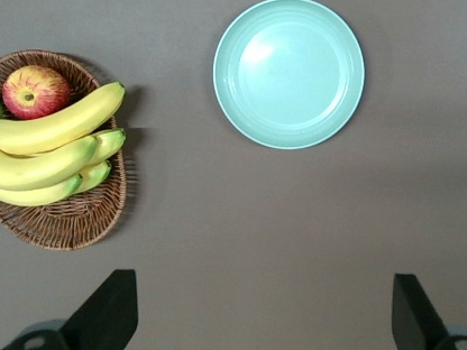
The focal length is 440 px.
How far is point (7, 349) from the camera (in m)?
0.103
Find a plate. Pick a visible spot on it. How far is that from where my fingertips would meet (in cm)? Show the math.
Where the fingertips would meet: pixel (265, 298), depth ≈ 16.4 cm
Plate: pixel (287, 70), depth ≈ 59.2 cm
Forward = object depth − fingertip depth = 59.2 − 16.4 = 42.8 cm
Right of the fingertips ≈ 0.3 cm
Down from the fingertips ≈ -14.9 cm
Total distance = √(forward² + right² + down²) = √(42.8² + 0.3² + (-14.9)²) = 45.3 cm
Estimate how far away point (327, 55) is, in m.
0.586
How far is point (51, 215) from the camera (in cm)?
62.8
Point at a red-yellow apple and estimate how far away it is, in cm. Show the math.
Position in the image: (36, 90)
Opposite edges: (36, 65), (36, 117)
Span in pixels = 117 − 65 = 52 px
Real span ≈ 6.5 cm
Distance = focal length × real span / span in pixels = 440 × 6.5 / 52 = 55.0 cm
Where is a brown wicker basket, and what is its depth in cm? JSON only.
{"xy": [73, 223], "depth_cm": 62.6}
